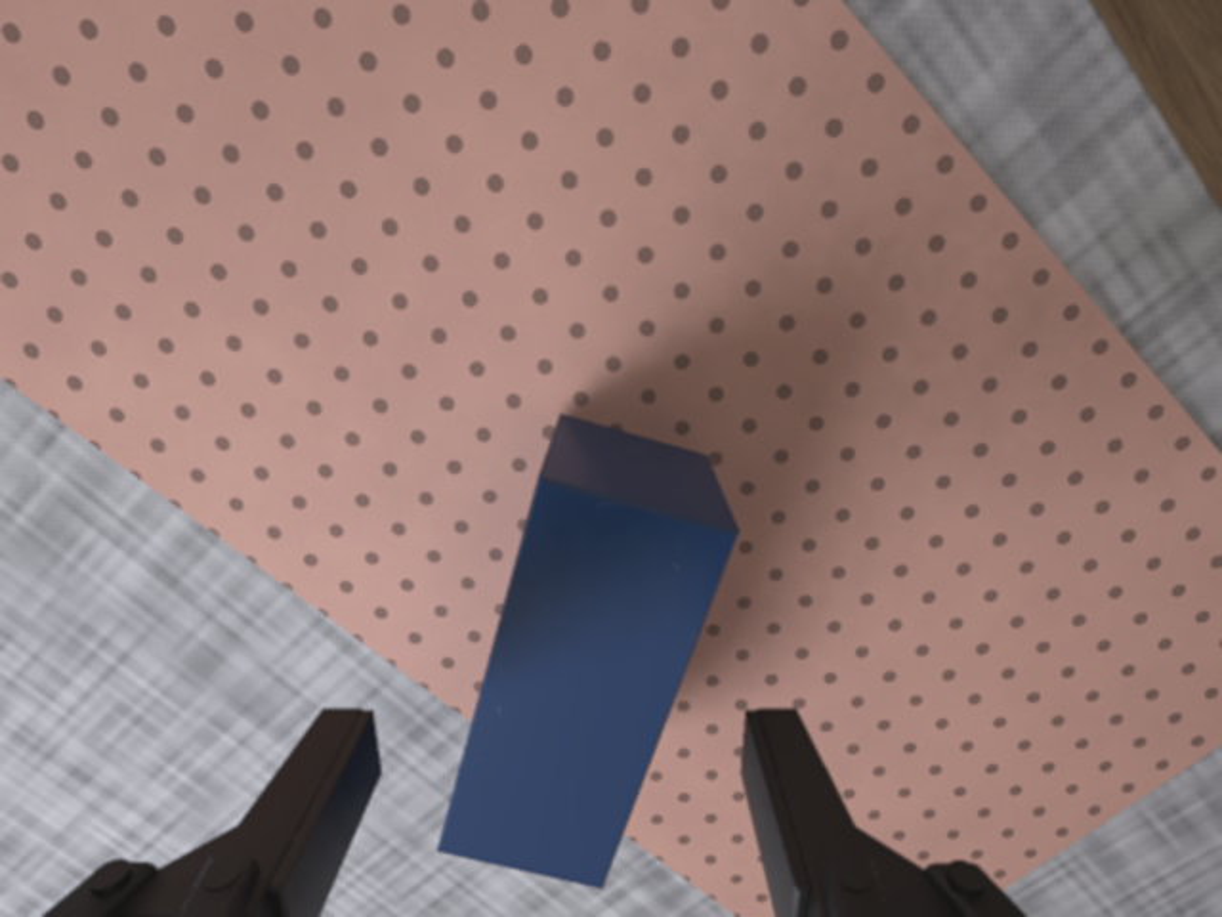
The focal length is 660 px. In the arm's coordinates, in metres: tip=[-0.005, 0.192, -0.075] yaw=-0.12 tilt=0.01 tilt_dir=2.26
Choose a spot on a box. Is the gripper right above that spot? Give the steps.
Box: pixel (589, 650)
Going straight down, the gripper lands at: (566, 692)
Offset right in the image ≈ 0.005 m
Offset up in the image ≈ 0.010 m
Image right, in the arm's axes = (cos(yaw), sin(yaw)) = (cos(-0.12), sin(-0.12)) = (0.993, -0.120)
Image up, in the arm's axes = (-sin(yaw), cos(yaw)) = (0.120, 0.993)
Move = offset right · image right + offset up · image up = 0.005 · (0.993, -0.120) + 0.010 · (0.120, 0.993) = (0.006, 0.009) m
Target = tip + move = (-0.005, 0.192) + (0.006, 0.009) = (0.001, 0.201) m
Distance to move = √(0.006² + 0.009²) = 0.011 m
Lined up (within 0.02 m)? 0.011 < 0.02, so yes
